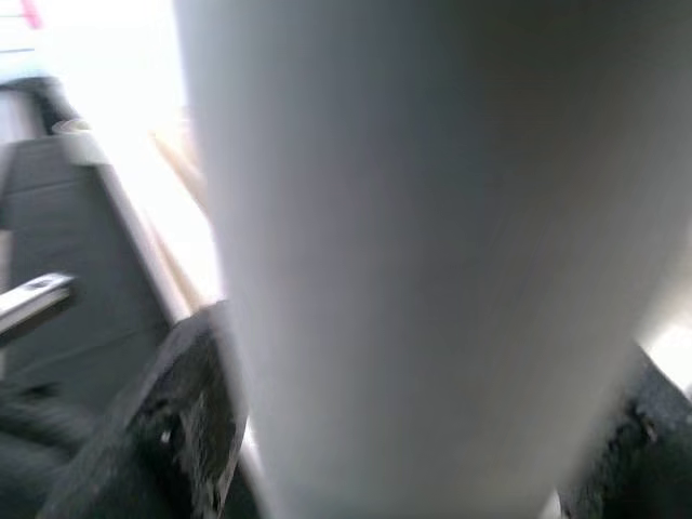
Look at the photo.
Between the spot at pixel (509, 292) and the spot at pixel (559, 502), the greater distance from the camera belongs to the spot at pixel (559, 502).
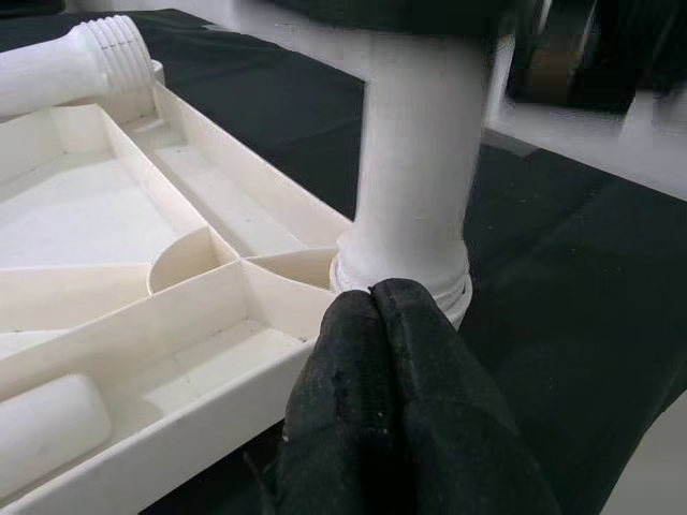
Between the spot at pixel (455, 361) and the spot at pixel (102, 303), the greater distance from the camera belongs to the spot at pixel (102, 303).
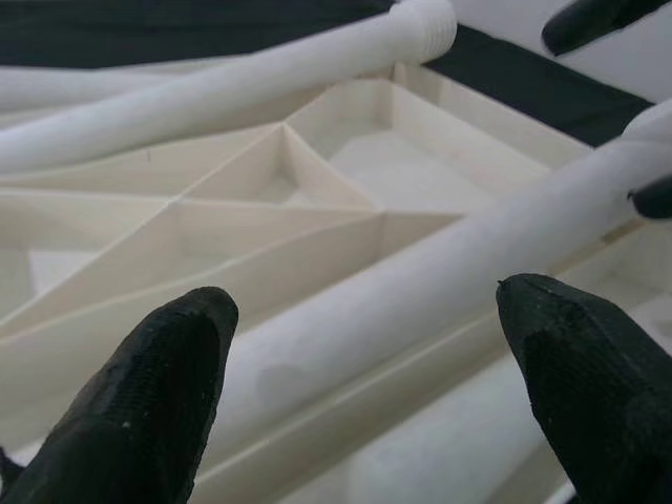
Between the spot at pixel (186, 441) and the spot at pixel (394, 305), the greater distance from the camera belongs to the spot at pixel (394, 305).
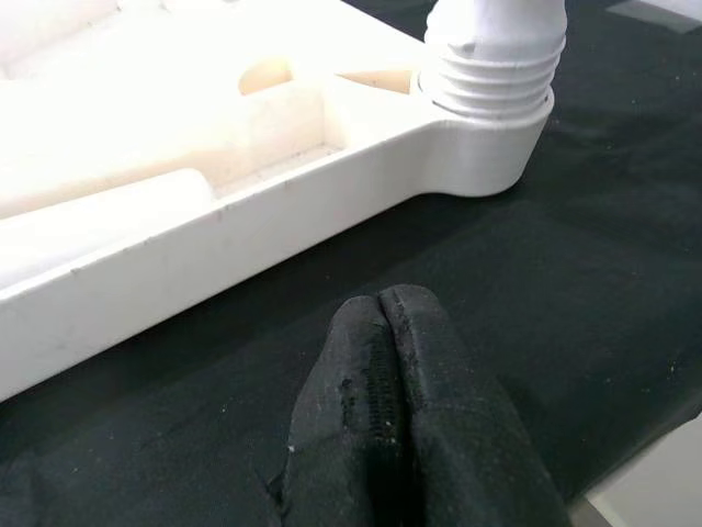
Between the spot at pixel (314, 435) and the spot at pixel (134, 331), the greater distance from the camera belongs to the spot at pixel (134, 331).
